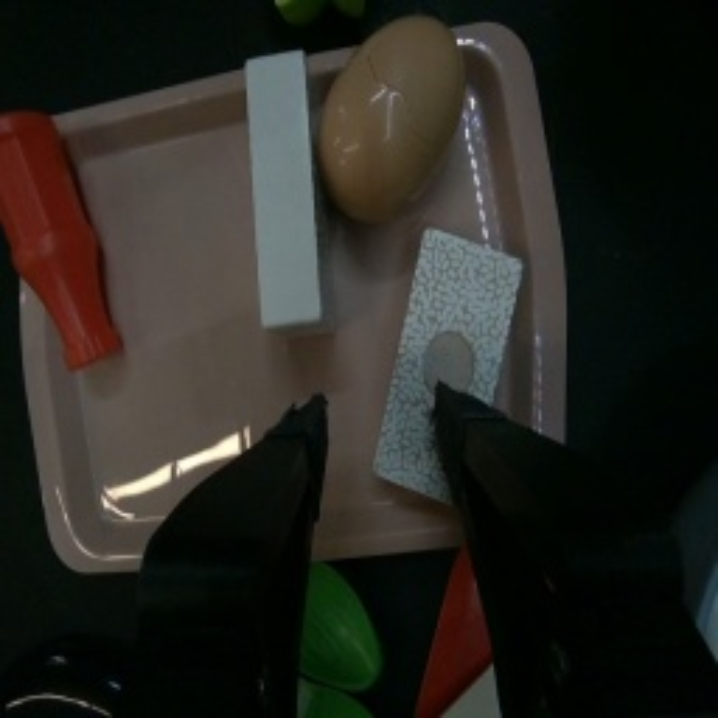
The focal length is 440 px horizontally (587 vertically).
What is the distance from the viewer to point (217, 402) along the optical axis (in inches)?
7.16

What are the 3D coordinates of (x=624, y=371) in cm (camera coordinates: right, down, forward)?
(9.6, 0.3, 15.8)

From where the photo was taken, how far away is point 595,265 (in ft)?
0.530

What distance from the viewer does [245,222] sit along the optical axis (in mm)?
181

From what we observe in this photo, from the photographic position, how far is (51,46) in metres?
0.202

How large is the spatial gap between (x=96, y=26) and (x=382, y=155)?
159 mm

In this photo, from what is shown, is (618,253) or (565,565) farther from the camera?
(618,253)

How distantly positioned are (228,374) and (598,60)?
0.170 metres

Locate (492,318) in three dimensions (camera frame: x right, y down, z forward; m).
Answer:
(0.045, -0.011, 0.147)

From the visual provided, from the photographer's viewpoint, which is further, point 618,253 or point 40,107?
point 40,107

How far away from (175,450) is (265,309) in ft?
0.255

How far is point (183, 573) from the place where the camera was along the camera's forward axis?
0.071 m

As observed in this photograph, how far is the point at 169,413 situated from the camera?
185 millimetres

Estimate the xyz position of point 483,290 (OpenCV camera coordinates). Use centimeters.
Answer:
(4.2, -1.8, 14.8)

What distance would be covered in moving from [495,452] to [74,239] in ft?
0.541

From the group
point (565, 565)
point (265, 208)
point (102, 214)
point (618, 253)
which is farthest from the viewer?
point (102, 214)

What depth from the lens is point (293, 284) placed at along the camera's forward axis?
0.136 metres

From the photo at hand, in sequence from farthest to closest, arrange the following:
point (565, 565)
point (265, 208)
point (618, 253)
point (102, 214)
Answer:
point (102, 214)
point (618, 253)
point (265, 208)
point (565, 565)

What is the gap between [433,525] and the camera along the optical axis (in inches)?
6.47

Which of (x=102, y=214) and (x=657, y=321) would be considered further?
(x=102, y=214)

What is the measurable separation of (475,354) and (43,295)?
163mm

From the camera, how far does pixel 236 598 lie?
0.230 feet
